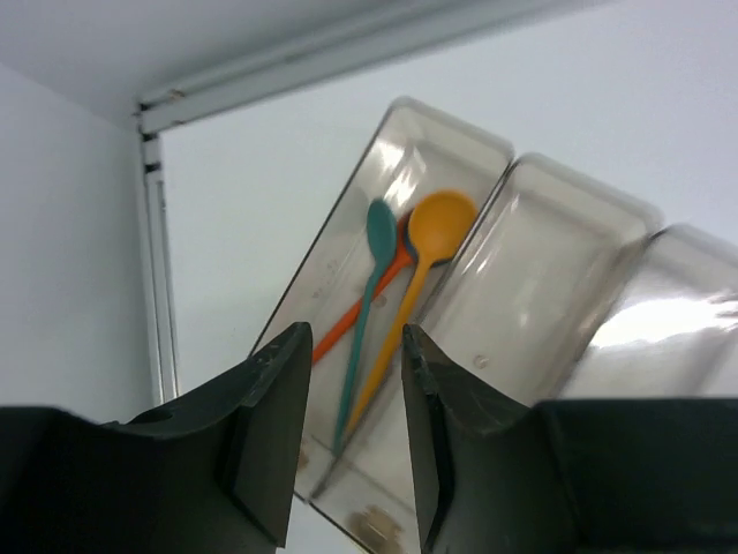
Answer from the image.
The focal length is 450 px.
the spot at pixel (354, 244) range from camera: 32 centimetres
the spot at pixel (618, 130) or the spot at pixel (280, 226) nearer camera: the spot at pixel (618, 130)
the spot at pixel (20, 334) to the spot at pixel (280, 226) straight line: 22 centimetres
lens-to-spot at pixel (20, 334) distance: 35 centimetres
